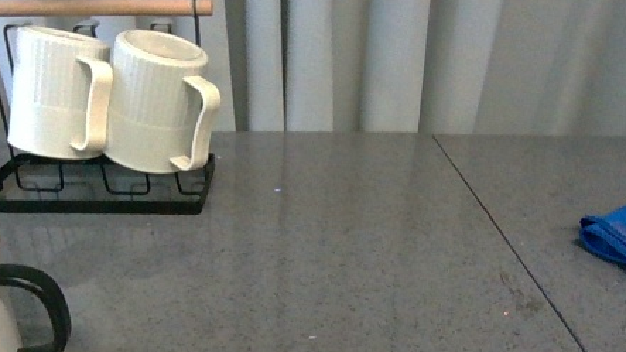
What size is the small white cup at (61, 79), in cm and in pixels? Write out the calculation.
Real size ≈ 9.5 cm
Edges: (55, 157), (66, 32)
Size in pixels = √((66 - 55)² + (157 - 32)²) = 125 px
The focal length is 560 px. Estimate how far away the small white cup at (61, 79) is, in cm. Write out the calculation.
Distance from the camera = focal length · real size / size in pixels = 560 · 9.5 / 125 = 42.6 cm
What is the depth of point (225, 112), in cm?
69.3
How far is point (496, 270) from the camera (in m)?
0.416
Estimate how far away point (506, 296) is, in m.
0.387
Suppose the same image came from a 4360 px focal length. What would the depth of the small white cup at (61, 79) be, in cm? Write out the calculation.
Distance from the camera = focal length · real size / size in pixels = 4360 · 9.5 / 125 = 331.4 cm
